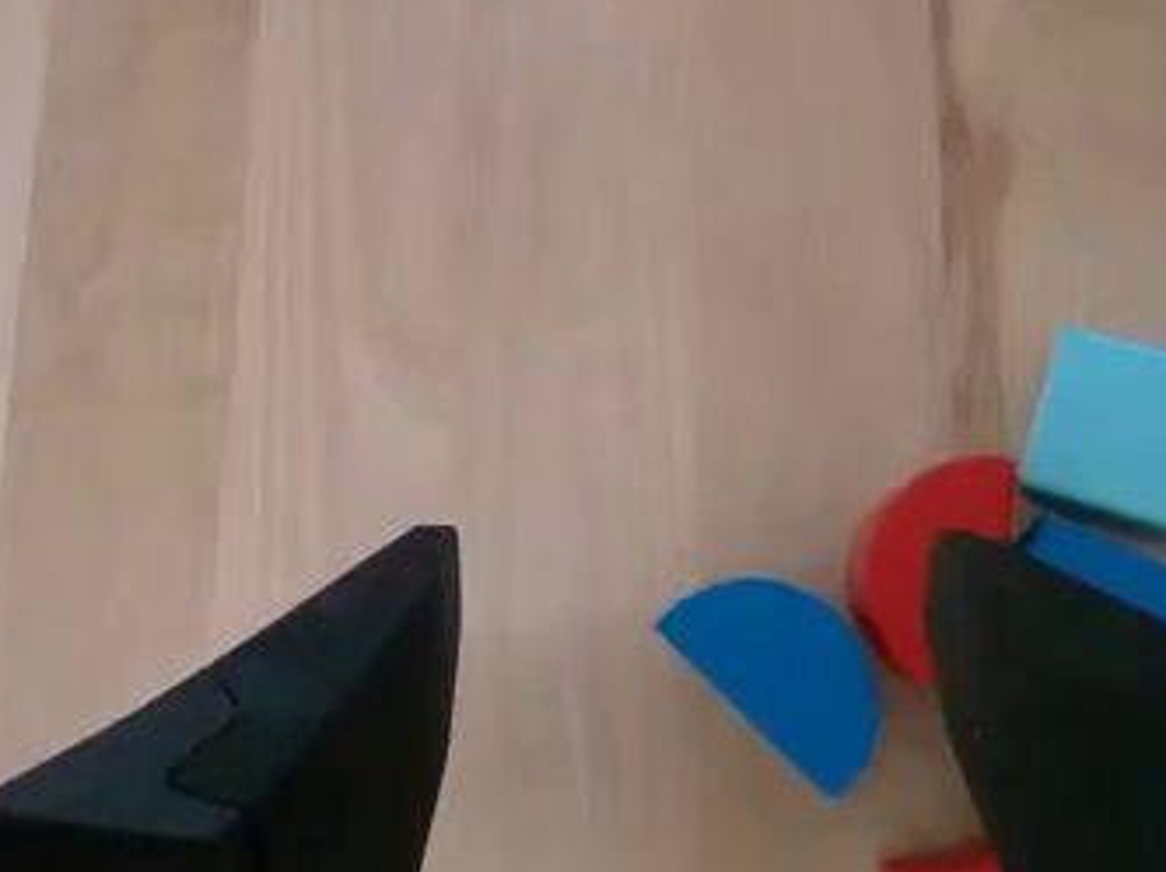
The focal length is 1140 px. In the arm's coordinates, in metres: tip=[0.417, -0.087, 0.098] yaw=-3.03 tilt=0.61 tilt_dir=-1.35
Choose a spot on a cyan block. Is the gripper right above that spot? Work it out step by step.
Cyan block: at (1146, 436)
Spot straight below the gripper: (688, 636)
Offset right in the image ~ 0.077 m
Offset up in the image ~ 0.033 m
Image right, in the arm's axes = (cos(yaw), sin(yaw)) = (cos(-3.03), sin(-3.03)) = (-0.994, -0.111)
Image up, in the arm's axes = (-sin(yaw), cos(yaw)) = (0.111, -0.994)
Move = offset right * image right + offset up * image up = 0.077 * (-0.994, -0.111) + 0.033 * (0.111, -0.994) = (-0.073, -0.041) m
Target = tip + move = (0.417, -0.087) + (-0.073, -0.041) = (0.344, -0.128) m
Length of the move = sqrt((-0.073)**2 + (-0.041)**2) = 0.084 m
Lined up (within 0.02 m)? 0.084 >= 0.02, so no
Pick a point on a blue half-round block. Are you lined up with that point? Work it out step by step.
Blue half-round block: at (775, 677)
Spot straight below the gripper: (688, 636)
Offset right in the image ~ 0.013 m
Offset up in the image ~ -0.007 m
Image right, in the arm's axes = (cos(yaw), sin(yaw)) = (cos(-3.03), sin(-3.03)) = (-0.994, -0.111)
Image up, in the arm's axes = (-sin(yaw), cos(yaw)) = (0.111, -0.994)
Move = offset right * image right + offset up * image up = 0.013 * (-0.994, -0.111) + (-0.007) * (0.111, -0.994) = (-0.014, 0.006) m
Target = tip + move = (0.417, -0.087) + (-0.014, 0.006) = (0.403, -0.081) m
Length of the move = sqrt((-0.014)**2 + 0.006**2) = 0.015 m
Lined up (within 0.02 m)? 0.015 < 0.02, so yes
